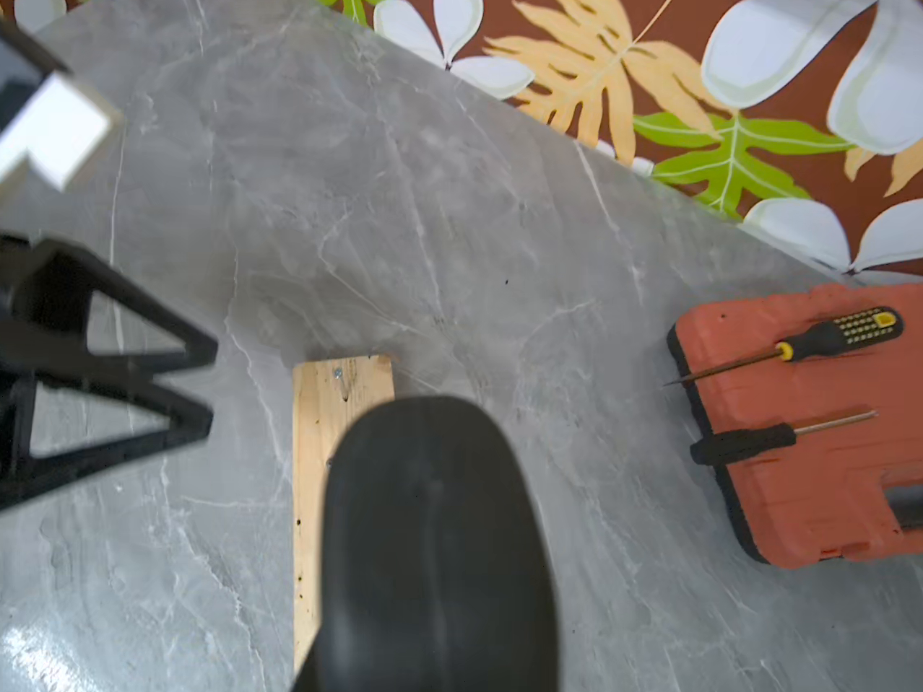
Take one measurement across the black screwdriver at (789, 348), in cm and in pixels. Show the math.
Physical span ≈ 17.2 cm
Opposite edges: (683, 377), (900, 319)
Span in pixels = √((900 - 683)² + (377 - 319)²) = 225 px
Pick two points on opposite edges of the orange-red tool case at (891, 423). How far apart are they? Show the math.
Physical span ≈ 19.8 cm
Opposite edges: (870, 288), (912, 553)
Span in pixels = √((912 - 870)² + (553 - 288)²) = 268 px
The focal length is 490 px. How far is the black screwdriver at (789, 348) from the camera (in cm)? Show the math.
Depth = focal length · physical span / span in pixels = 490 · 17.2 / 225 = 37.5 cm
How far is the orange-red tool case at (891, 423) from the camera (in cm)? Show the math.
Depth = focal length · physical span / span in pixels = 490 · 19.8 / 268 = 36.2 cm
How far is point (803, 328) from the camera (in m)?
0.40
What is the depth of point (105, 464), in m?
0.18
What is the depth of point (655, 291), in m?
0.48
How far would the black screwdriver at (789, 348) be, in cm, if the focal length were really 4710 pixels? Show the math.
Depth = focal length · physical span / span in pixels = 4710 · 17.2 / 225 = 360.1 cm
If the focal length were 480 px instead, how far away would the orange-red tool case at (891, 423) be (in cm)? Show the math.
Depth = focal length · physical span / span in pixels = 480 · 19.8 / 268 = 35.5 cm
